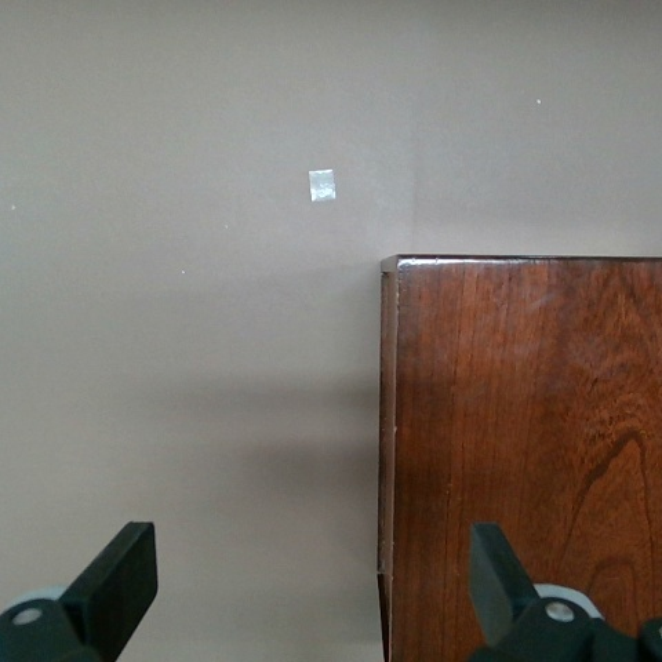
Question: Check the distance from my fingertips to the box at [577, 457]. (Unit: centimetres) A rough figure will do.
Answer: around 25 centimetres

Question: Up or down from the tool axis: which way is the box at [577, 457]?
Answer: down

